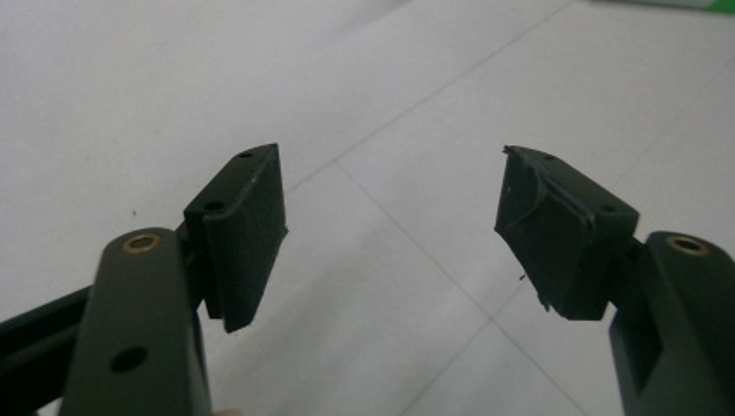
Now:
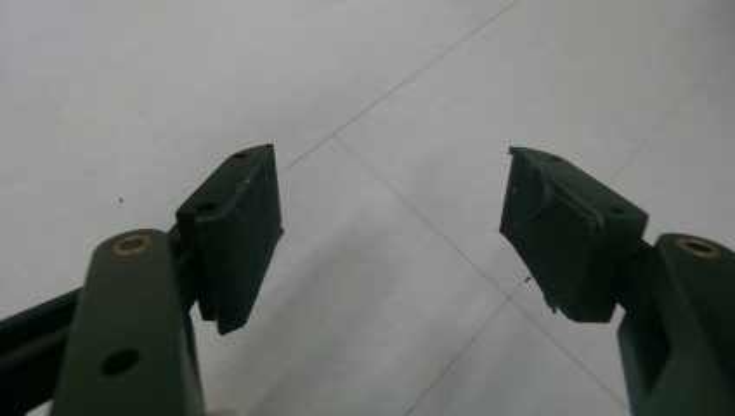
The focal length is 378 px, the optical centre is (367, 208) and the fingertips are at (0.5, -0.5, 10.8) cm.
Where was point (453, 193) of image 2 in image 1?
[443, 219]
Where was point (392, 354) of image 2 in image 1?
[381, 367]
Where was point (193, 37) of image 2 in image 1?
[208, 63]
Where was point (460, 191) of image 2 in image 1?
[450, 218]
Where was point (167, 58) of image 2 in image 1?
[183, 81]
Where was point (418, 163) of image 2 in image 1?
[412, 191]
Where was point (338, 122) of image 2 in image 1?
[340, 149]
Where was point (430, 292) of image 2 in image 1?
[419, 310]
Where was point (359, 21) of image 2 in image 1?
[364, 57]
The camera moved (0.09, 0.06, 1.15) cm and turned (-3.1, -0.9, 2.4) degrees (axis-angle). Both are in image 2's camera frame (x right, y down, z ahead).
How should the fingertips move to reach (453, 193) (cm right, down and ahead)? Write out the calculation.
In image 1: (443, 219)
Lens distortion: small
Without the rotation = (443, 219) rotated by (3.1, 0.9, -2.4) degrees = (449, 195)
Disparity in x = 449 − 453 = -4 px, too small to triangulate
Estimated depth ≈ 14.8 cm
Right of the camera = (x − centre x) × depth / focal length = (453 − 367) × 14.8 / 378 = 3.4 cm
Down from the camera = (y − centre y) × depth / focal length = (193 − 208) × 14.8 / 378 = -0.6 cm
From the fingertips = (right, down, depth) − fingertips = (3.4, -0.6, 14.8) − (0.5, -0.5, 10.8) = (2.9, -0.1, 4.0) cm
Between the fingers? no
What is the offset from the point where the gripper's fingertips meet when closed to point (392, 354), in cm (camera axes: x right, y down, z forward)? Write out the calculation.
In image 1: (381, 367)
Lens distortion: small
Without the rotation = (381, 367) rotated by (3.1, 0.9, -2.4) degrees = (393, 343)
Disparity in y = 343 − 354 = -11 px
Pixels from centre = 343 − 208 = 135 px
Depth = (focal length × move down − pixels from centre × move ahead) / disparity = (378 × 0.06 − 135 × 1.15) / (-11) = (22.68 − 155.25) / (-11) = -132.57 / (-11) = 12.1 cm
Right of the camera = (x − centre x) × depth / focal length = (392 − 367) × 12.1 / 378 = 0.8 cm
Down from the camera = (y − centre y) × depth / focal length = (354 − 208) × 12.1 / 378 = 4.7 cm
From the fingertips = (right, down, depth) − fingertips = (0.8, 4.7, 12.1) − (0.5, -0.5, 10.8) = (0.3, 5.2, 1.3) cm
Between the fingers? no
